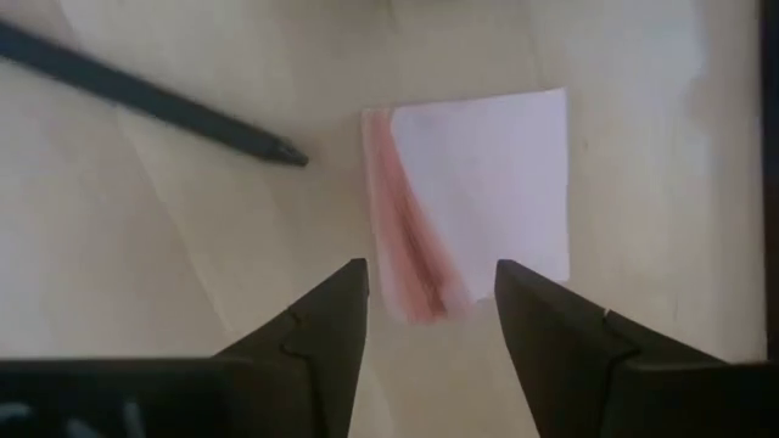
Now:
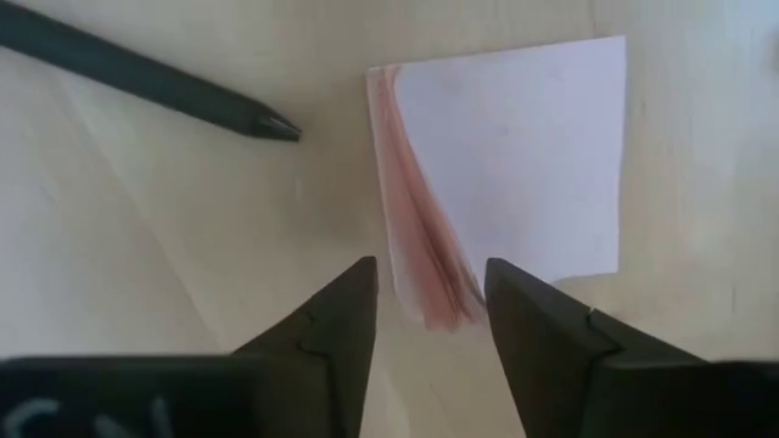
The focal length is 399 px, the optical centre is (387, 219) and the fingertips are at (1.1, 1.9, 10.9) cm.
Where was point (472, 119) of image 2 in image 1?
[450, 152]
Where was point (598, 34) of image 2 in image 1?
[542, 88]
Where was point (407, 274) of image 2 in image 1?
[391, 275]
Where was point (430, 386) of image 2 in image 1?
[410, 376]
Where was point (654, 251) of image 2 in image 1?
[599, 262]
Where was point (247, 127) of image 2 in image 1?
[263, 154]
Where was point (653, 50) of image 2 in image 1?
[590, 100]
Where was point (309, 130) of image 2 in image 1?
[314, 158]
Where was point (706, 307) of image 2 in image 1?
[649, 312]
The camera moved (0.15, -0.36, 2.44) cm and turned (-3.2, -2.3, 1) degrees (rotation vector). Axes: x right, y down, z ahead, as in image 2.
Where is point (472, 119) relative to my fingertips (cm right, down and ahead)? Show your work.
Same point in image 1: (450, 152)
Lens distortion: small
With the camera's turn undone = (450, 152) rotated by (3.2, 2.3, -1) degrees = (466, 127)
Disparity in y = 127 - 119 = 8 px, too small to triangulate
Depth by eye ~ 11.4 cm
Right of the camera = (x - centre x) * depth / focal length = (472 - 387) * 11.4 / 399 = 2.4 cm
Down from the camera = (y - centre y) * depth / focal length = (119 - 219) * 11.4 / 399 = -2.9 cm
From the fingertips = (right, down, depth) - fingertips = (2.4, -2.9, 11.4) - (1.1, 1.9, 10.9) = (1.3, -4.8, 0.5) cm
If I closed now, would that point be between the fingertips? no
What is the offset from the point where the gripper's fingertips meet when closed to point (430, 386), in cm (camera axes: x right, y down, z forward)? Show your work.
Same point in image 1: (410, 376)
Lens distortion: small
With the camera's turn undone = (410, 376) rotated by (3.2, 2.3, -1) degrees = (428, 351)
Disparity in y = 351 - 386 = -35 px
Pixels from centre = 351 - 219 = 132 px
Depth = (focal length * move down - pixels from centre * move ahead) / disparity = (399 * (-0.36) - 132 * 2.44) / (-35) = (-143.64 - 322.08) / (-35) = -465.72 / (-35) = 13.3 cm
Right of the camera = (x - centre x) * depth / focal length = (430 - 387) * 13.3 / 399 = 1.4 cm
Down from the camera = (y - centre y) * depth / focal length = (386 - 219) * 13.3 / 399 = 5.6 cm
From the fingertips = (right, down, depth) - fingertips = (1.4, 5.6, 13.3) - (1.1, 1.9, 10.9) = (0.3, 3.7, 2.4) cm
If I closed now, would that point be between the fingertips? no
